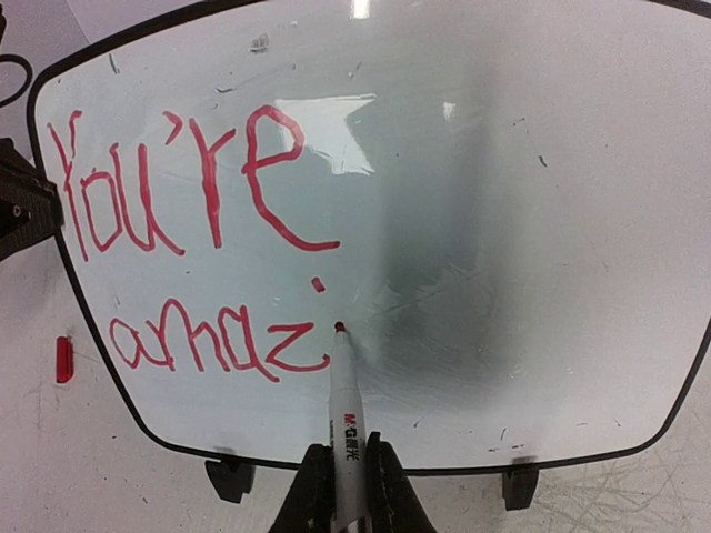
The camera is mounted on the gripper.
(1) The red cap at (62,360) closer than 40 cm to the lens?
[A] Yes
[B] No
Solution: A
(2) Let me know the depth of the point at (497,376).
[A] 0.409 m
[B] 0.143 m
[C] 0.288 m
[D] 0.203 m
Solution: B
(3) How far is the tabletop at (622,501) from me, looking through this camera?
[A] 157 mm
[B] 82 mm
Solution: A
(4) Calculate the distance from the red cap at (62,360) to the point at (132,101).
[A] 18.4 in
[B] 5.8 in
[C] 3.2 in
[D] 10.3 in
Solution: D
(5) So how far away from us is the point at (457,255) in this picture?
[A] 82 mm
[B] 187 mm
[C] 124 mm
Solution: C
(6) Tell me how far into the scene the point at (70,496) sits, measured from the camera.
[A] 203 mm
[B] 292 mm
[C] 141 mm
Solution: A
